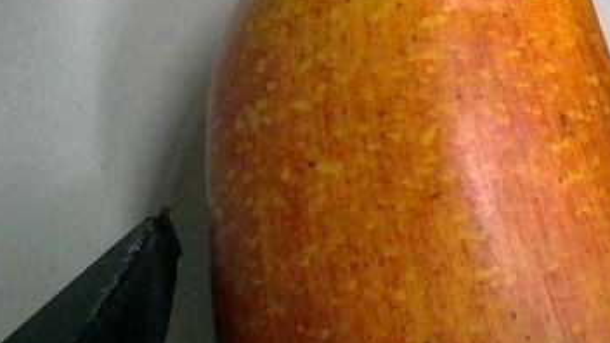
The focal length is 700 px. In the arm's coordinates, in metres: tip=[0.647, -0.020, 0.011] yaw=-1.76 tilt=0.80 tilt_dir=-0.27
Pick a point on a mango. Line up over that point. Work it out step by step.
Mango: pixel (465, 200)
Spot straight below the gripper: (456, 231)
Gap right in the picture ≈ -0.003 m
Gap up in the picture ≈ 0.001 m
Picture right, in the arm's axes = (cos(yaw), sin(yaw)) = (cos(-1.76), sin(-1.76)) = (-0.188, -0.982)
Picture up, in the arm's axes = (-sin(yaw), cos(yaw)) = (0.982, -0.188)
Move = gap right × picture right + gap up × picture up = -0.003 × (-0.188, -0.982) + 0.001 × (0.982, -0.188) = (0.002, 0.003) m
New position = tip + move = (0.647, -0.020) + (0.002, 0.003) = (0.649, -0.017) m
Length of the move = √(0.002² + 0.003²) = 0.004 m
Already lined up (within 0.02 m)? 0.004 < 0.02, so yes
